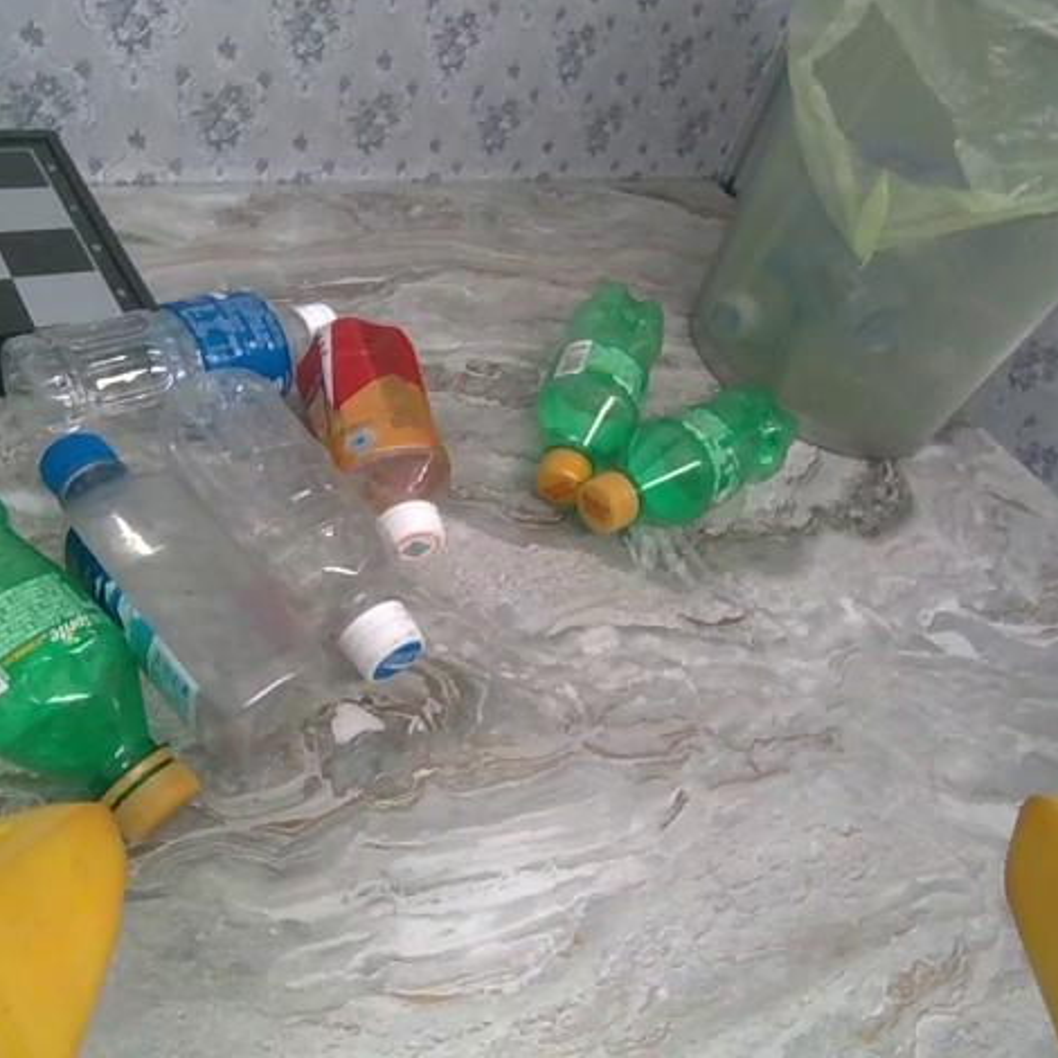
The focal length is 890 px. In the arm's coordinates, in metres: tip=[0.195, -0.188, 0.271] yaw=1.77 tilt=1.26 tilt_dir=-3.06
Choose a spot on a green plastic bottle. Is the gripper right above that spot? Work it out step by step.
Green plastic bottle: pixel (5, 642)
Where the gripper would land: below the image
Error right in the image: about -0.131 m
Error up in the image: about 0.139 m
Image right, in the arm's axes = (cos(yaw), sin(yaw)) = (cos(1.77), sin(1.77)) = (-0.198, 0.980)
Image up, in the arm's axes = (-sin(yaw), cos(yaw)) = (-0.980, -0.198)
Move = error right * image right + error up * image up = -0.131 * (-0.198, 0.980) + 0.139 * (-0.980, -0.198) = (-0.110, -0.156) m
New position = tip + move = (0.195, -0.188) + (-0.110, -0.156) = (0.085, -0.344) m
Length of the move = sqrt((-0.110)^2 + (-0.156)^2) = 0.191 m
Lined up (within 0.02 m)? 0.191 >= 0.02, so no
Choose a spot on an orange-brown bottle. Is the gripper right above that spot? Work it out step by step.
Orange-brown bottle: pixel (361, 377)
Where the gripper would land: below the image
Error right in the image: about -0.040 m
Error up in the image: about 0.319 m
Image right, in the arm's axes = (cos(yaw), sin(yaw)) = (cos(1.77), sin(1.77)) = (-0.198, 0.980)
Image up, in the arm's axes = (-sin(yaw), cos(yaw)) = (-0.980, -0.198)
Move = error right * image right + error up * image up = -0.040 * (-0.198, 0.980) + 0.319 * (-0.980, -0.198) = (-0.305, -0.102) m
New position = tip + move = (0.195, -0.188) + (-0.305, -0.102) = (-0.110, -0.290) m
Length of the move = sqrt((-0.305)^2 + (-0.102)^2) = 0.322 m
Lined up (within 0.02 m)? 0.322 >= 0.02, so no
